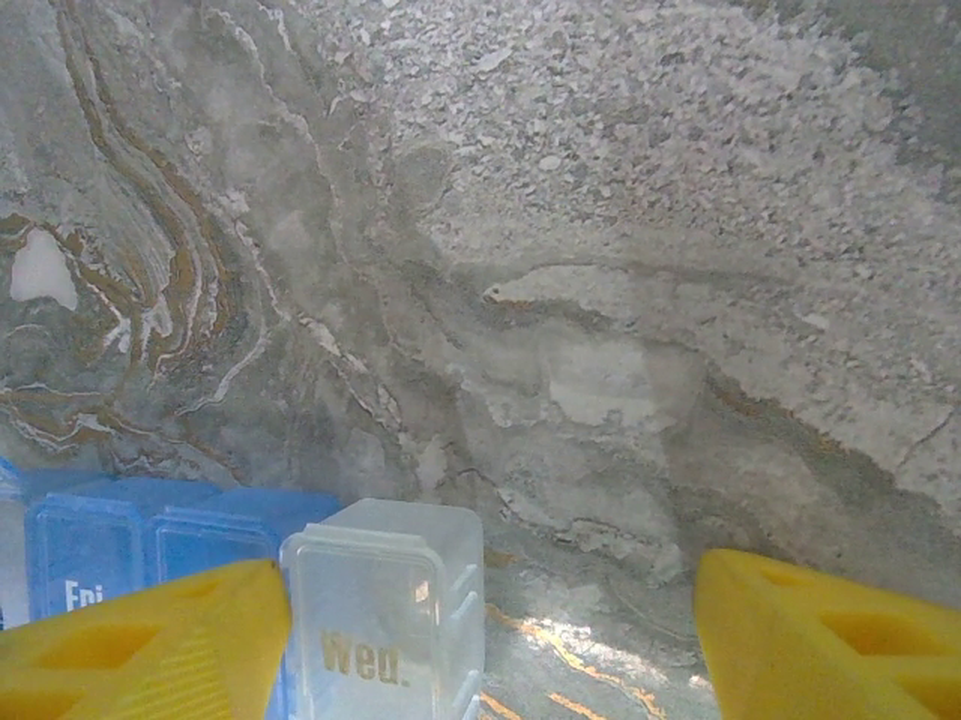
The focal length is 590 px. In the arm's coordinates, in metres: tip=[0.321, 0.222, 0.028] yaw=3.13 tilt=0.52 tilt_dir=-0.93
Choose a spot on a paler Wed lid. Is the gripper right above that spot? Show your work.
Paler Wed lid: at (383, 608)
Going straight down, the gripper lands at: (511, 554)
Offset right in the picture ≈ -0.015 m
Offset up in the picture ≈ -0.003 m
Picture right, in the arm's axes = (cos(yaw), sin(yaw)) = (cos(3.13), sin(3.13)) = (-1.000, 0.012)
Picture up, in the arm's axes = (-sin(yaw), cos(yaw)) = (-0.012, -1.000)
Move = offset right * picture right + offset up * picture up = -0.015 * (-1.000, 0.012) + (-0.003) * (-0.012, -1.000) = (0.015, 0.003) m
Target = tip + move = (0.321, 0.222) + (0.015, 0.003) = (0.336, 0.225) m
Length of the move = sqrt(0.015^2 + 0.003^2) = 0.015 m
Lined up (within 0.02 m)? 0.015 < 0.02, so yes
